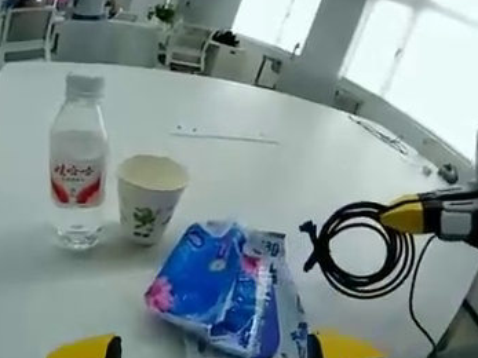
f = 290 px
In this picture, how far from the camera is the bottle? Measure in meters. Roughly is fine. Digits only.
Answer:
0.21
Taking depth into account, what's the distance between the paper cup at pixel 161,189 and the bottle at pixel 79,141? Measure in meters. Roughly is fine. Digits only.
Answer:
0.10
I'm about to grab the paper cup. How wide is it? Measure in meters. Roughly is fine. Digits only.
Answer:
0.06
